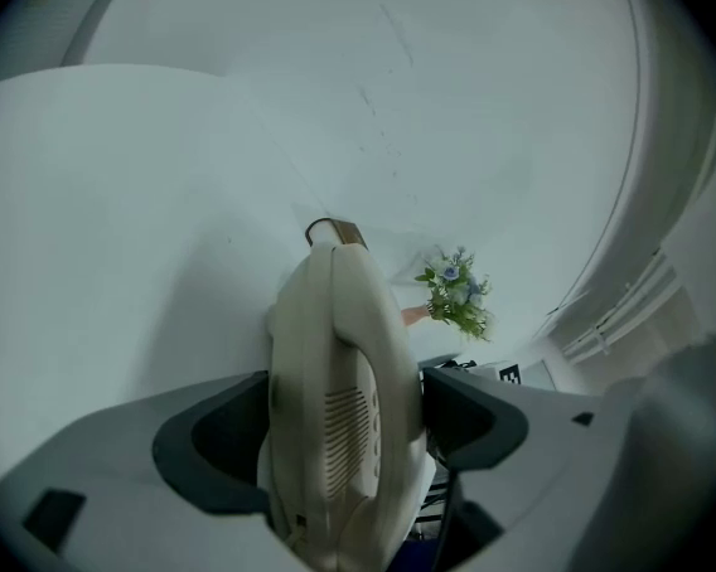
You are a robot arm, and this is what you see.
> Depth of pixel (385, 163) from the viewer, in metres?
Approximately 0.357 metres
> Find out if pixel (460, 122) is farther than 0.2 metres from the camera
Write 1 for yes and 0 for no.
1
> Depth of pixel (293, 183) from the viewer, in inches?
Approximately 11.7 inches
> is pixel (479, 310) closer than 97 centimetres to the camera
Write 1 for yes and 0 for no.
1
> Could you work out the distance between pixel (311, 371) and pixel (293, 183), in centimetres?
Approximately 32.4 centimetres
